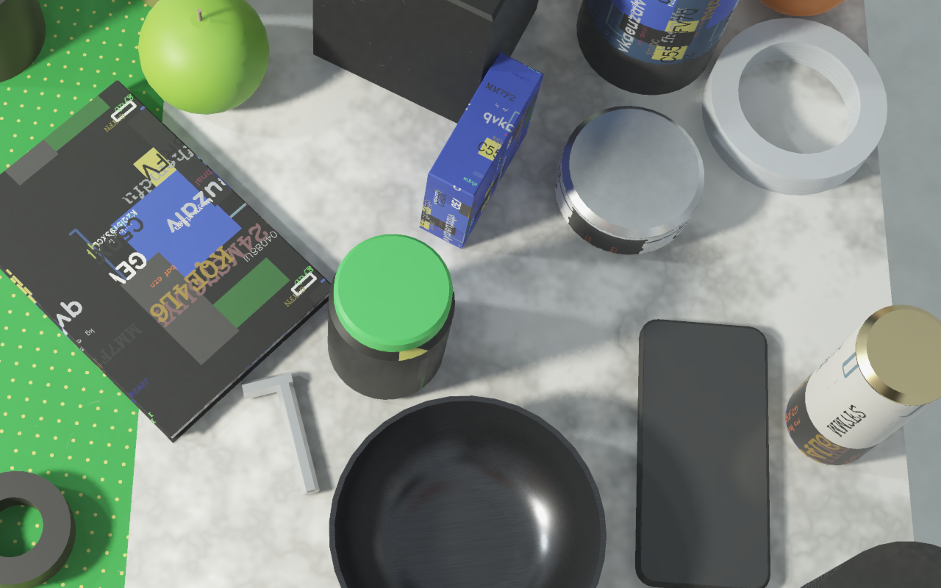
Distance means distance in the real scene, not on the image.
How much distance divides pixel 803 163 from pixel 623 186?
11.6 centimetres

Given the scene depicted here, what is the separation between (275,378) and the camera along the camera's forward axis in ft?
2.878

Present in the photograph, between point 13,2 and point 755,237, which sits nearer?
point 13,2

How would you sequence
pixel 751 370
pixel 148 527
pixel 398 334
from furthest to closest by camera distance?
pixel 751 370 > pixel 148 527 > pixel 398 334

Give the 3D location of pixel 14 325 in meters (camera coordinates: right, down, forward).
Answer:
(-0.257, 0.018, 0.883)

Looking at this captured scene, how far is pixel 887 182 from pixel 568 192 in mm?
865

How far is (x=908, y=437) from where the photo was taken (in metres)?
1.580

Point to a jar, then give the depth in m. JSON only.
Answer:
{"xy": [390, 316], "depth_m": 0.801}

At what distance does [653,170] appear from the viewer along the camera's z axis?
2.998 ft

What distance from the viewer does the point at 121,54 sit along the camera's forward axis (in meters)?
0.947

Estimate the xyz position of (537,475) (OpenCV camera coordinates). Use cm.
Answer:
(3.7, 10.0, 86.4)

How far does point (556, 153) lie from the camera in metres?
0.951

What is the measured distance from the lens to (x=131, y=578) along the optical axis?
2.758 feet

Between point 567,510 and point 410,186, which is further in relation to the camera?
point 410,186

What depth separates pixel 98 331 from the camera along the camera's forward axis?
871 millimetres

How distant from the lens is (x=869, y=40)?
173.6 cm

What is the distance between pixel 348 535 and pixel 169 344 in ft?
0.489

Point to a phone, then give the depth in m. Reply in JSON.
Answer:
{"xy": [702, 456], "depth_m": 0.885}

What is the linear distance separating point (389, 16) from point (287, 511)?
0.280 m
